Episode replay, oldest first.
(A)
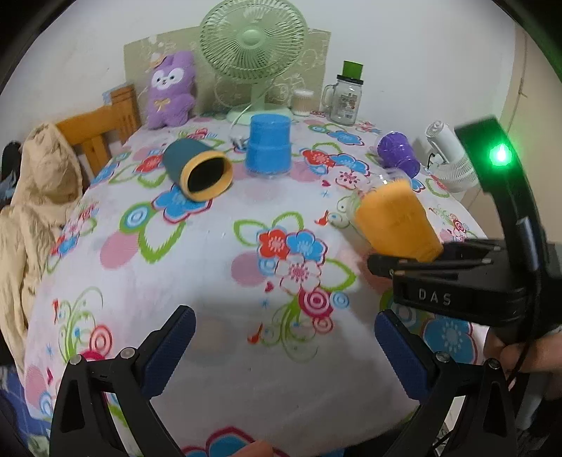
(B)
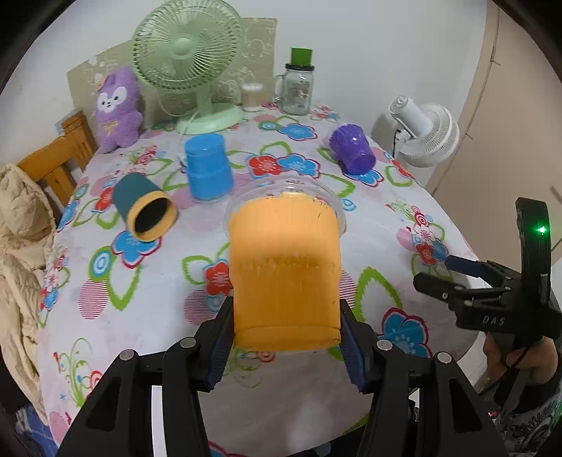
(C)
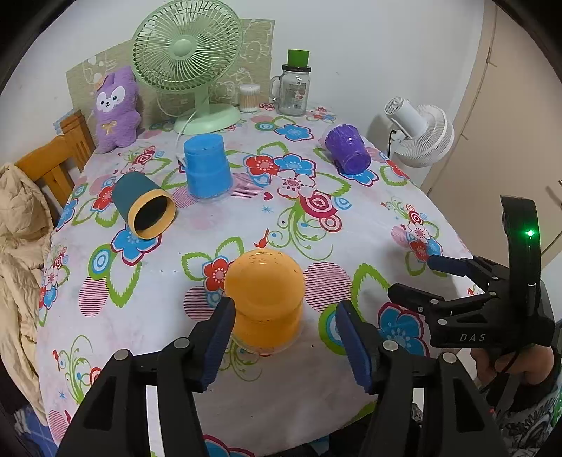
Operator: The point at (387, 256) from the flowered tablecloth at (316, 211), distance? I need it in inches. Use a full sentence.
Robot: Measured point to point, the point at (387, 256) and the flowered tablecloth at (316, 211) are 4.4 inches apart.
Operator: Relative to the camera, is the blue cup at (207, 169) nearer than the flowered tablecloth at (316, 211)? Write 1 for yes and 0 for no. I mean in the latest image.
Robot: 1
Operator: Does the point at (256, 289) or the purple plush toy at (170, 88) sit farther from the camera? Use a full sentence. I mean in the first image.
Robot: Depth comparison of the point at (256, 289) and the purple plush toy at (170, 88): the farther is the purple plush toy at (170, 88).
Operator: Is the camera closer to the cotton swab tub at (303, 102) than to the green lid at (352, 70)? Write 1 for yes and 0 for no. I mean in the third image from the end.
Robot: 0
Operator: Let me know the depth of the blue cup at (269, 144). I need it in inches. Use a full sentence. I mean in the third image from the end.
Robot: The blue cup at (269, 144) has a depth from the camera of 10.1 inches.
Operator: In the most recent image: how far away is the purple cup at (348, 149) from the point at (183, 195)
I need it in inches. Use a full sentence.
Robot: Going straight from the point at (183, 195) to the purple cup at (348, 149) covers 10.6 inches.
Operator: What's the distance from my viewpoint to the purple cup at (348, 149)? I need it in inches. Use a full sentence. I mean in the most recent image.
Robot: The purple cup at (348, 149) is at a depth of 12.6 inches.
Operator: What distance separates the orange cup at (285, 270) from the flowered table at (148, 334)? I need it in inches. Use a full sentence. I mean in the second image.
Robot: Going straight from the orange cup at (285, 270) to the flowered table at (148, 334) covers 7.2 inches.
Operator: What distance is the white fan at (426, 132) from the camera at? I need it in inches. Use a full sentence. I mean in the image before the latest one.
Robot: The camera is separated from the white fan at (426, 132) by 22.4 inches.
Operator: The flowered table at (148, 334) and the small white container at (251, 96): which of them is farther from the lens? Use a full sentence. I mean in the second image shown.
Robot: In terms of distance to the camera, between the flowered table at (148, 334) and the small white container at (251, 96) the larger belongs to the small white container.
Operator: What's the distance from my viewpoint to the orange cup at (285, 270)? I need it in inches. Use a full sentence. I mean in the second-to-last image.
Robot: The orange cup at (285, 270) appears at a camera distance of 3.6 inches.
